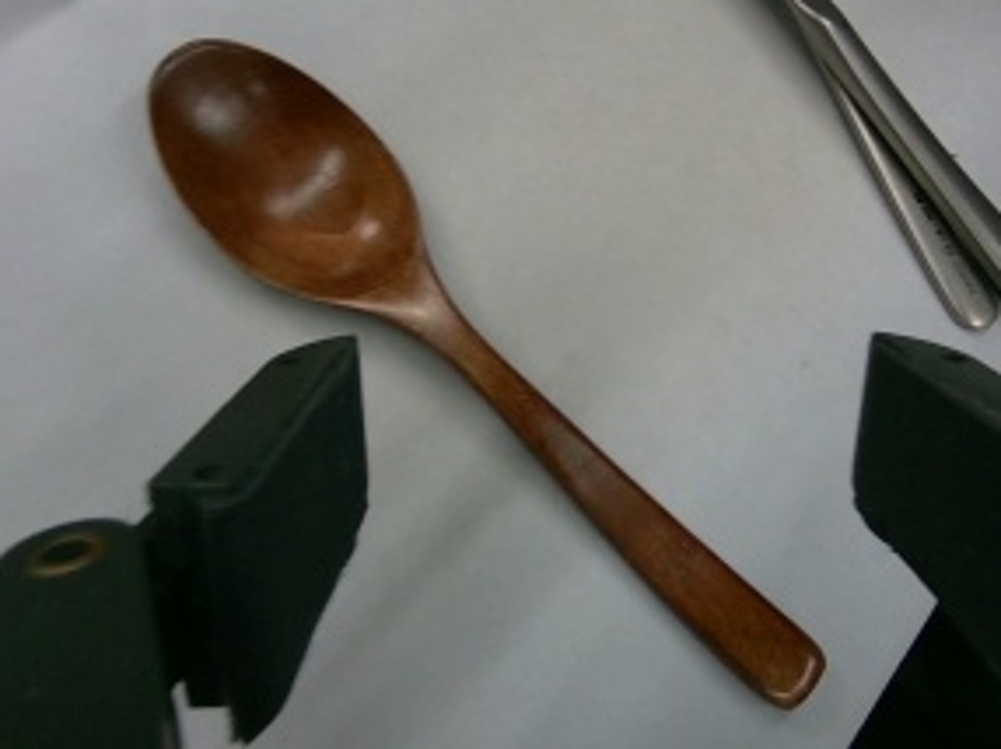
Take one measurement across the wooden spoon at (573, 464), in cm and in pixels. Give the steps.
Physical size ~ 18.3 cm
Endpoints: (168, 59), (804, 695)
Size in pixels = sqrt((804 - 168)**2 + (695 - 59)**2) = 899 px
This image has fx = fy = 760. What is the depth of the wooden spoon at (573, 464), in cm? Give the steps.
Depth = focal length * physical size / size in pixels = 760 * 18.3 / 899 = 15.5 cm
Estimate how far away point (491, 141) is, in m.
0.18
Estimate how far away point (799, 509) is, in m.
0.17
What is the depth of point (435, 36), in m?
0.19
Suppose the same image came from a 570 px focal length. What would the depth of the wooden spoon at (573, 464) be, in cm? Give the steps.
Depth = focal length * physical size / size in pixels = 570 * 18.3 / 899 = 11.6 cm
